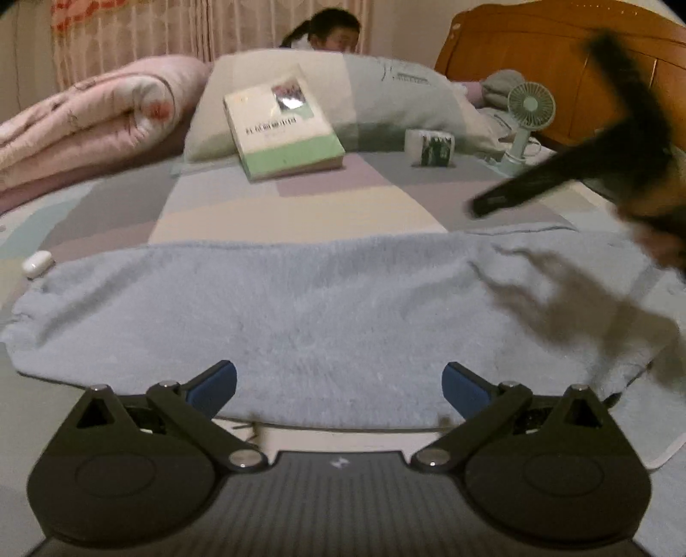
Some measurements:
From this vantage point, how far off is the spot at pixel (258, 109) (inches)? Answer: 20.8
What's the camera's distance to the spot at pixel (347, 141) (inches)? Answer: 23.2
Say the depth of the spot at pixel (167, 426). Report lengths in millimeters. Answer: 75
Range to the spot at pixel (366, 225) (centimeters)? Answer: 36.4
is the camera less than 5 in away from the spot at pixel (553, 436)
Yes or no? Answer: Yes
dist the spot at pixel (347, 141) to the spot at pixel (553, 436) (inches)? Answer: 24.7
